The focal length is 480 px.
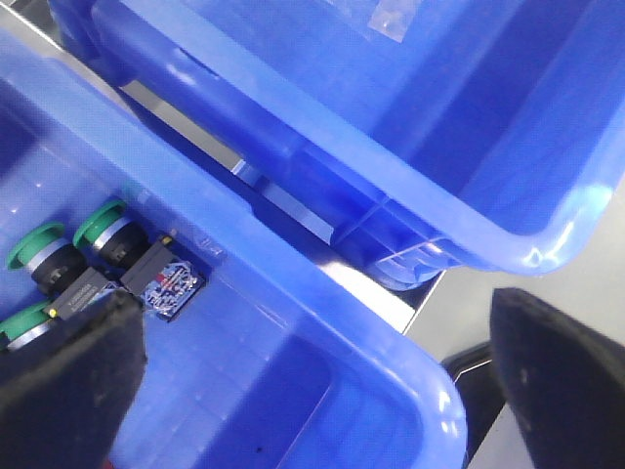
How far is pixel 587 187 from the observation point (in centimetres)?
18.8

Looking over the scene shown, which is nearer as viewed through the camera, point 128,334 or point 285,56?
point 128,334

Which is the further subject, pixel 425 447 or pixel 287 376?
pixel 287 376

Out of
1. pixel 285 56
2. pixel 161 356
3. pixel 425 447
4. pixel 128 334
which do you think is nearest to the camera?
pixel 128 334

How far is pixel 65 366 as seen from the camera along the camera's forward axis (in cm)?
8.3

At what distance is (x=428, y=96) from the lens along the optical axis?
0.369 m

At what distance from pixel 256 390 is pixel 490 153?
0.773 ft

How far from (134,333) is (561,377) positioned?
0.089m

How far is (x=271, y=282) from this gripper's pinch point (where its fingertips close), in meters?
0.052

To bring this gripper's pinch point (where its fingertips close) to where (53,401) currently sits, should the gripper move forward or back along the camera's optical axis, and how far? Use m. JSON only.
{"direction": "back", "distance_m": 0.037}

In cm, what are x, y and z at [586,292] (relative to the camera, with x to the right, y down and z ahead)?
(61.7, 17.5, 109.8)

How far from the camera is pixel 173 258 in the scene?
0.926 ft

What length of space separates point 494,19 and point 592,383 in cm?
37.8

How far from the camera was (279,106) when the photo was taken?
0.590 ft

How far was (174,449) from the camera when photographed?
0.969 ft

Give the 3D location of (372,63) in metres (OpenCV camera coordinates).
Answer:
(0.045, -0.116, 0.368)

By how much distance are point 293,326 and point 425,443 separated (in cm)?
13.3

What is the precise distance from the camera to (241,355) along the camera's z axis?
309 mm

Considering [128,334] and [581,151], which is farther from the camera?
[581,151]

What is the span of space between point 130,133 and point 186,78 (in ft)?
0.130

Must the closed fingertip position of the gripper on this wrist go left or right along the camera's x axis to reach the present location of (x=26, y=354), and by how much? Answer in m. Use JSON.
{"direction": "left", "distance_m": 0.048}

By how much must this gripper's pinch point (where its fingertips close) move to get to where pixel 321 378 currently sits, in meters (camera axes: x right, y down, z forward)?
(0.006, 0.072, 0.193)

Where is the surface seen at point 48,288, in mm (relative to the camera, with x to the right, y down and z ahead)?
(-149, 42, 274)

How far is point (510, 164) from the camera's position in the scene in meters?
0.294

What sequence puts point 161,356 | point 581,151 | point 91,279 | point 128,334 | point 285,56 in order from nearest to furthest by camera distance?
point 128,334 → point 581,151 → point 91,279 → point 161,356 → point 285,56

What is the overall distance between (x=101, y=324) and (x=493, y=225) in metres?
0.139

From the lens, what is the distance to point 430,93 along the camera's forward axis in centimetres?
37.0
